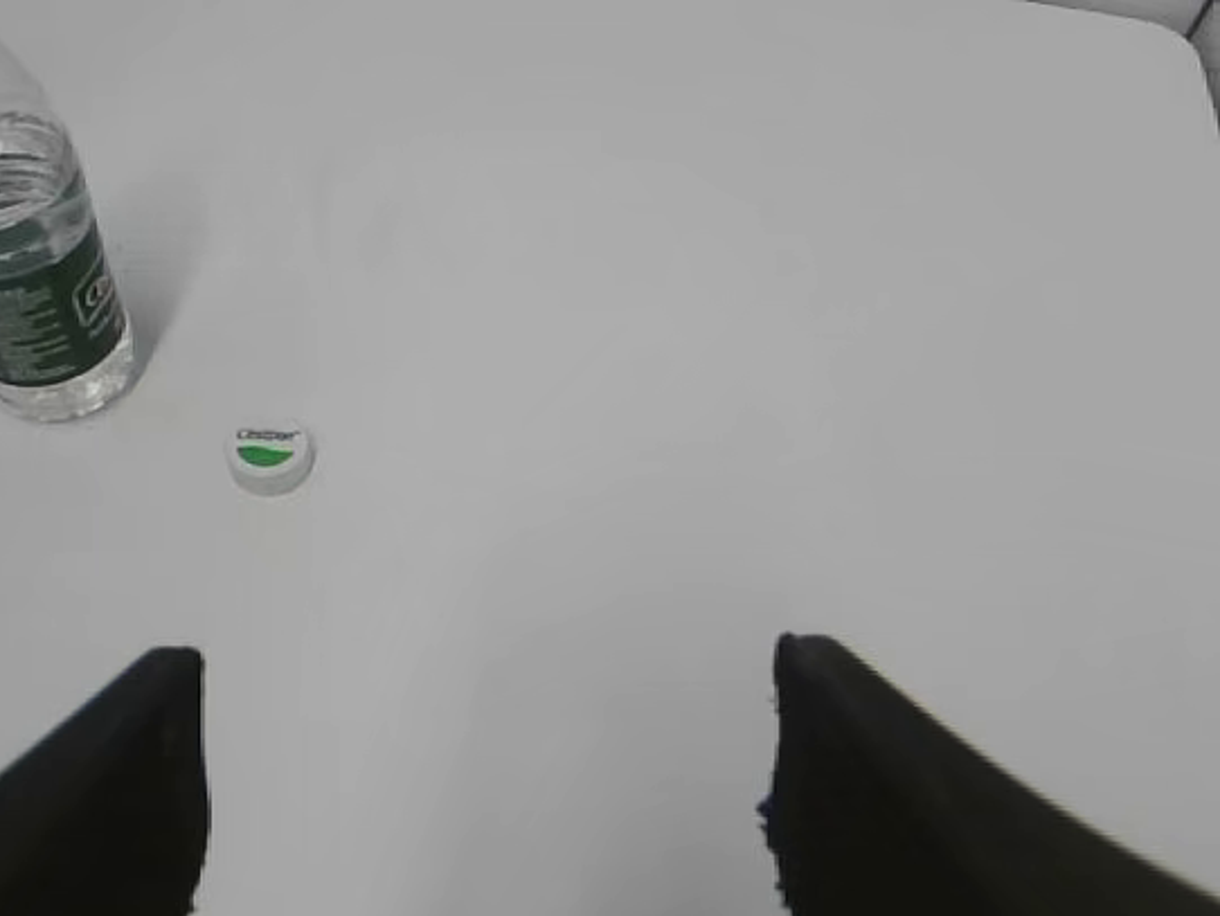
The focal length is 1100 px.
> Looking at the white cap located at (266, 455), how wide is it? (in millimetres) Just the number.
31
